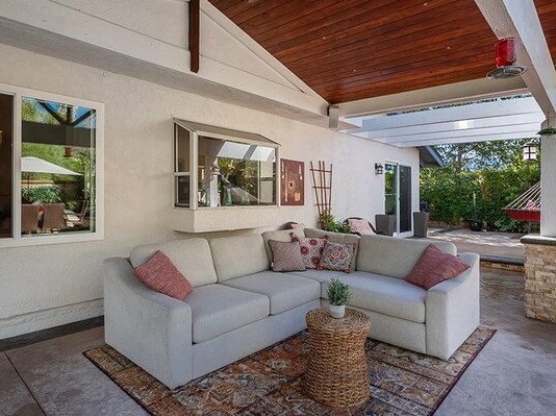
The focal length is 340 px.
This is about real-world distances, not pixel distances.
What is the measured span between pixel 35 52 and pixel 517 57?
446 centimetres

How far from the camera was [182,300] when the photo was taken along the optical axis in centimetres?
295

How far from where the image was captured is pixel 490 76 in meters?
2.62

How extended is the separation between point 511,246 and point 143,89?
8.88 meters

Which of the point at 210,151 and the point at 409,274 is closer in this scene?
the point at 409,274

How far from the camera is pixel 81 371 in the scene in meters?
2.79

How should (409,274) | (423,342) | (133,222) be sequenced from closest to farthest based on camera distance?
(423,342) → (409,274) → (133,222)

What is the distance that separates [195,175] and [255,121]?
1.84 metres

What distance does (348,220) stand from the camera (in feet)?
24.7

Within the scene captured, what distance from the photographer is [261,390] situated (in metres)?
2.49

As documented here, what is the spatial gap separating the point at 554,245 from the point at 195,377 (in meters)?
4.19

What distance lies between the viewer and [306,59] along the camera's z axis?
5130 mm

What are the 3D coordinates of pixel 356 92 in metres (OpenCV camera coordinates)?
(1.36, -2.00, 5.90)

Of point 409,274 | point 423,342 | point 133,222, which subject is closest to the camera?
point 423,342

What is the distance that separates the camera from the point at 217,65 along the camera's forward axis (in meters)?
4.42

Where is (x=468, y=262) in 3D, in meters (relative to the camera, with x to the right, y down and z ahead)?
(1.97, 0.56, 3.52)

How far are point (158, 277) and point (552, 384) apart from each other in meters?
3.20

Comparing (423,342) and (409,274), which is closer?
(423,342)

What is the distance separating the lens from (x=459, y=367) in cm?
281

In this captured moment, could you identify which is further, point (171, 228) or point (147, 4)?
point (171, 228)

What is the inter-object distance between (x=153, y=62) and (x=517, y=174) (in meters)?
11.3

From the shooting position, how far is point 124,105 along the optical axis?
13.7ft

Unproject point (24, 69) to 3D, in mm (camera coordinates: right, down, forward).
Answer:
(-2551, -1394, 3462)
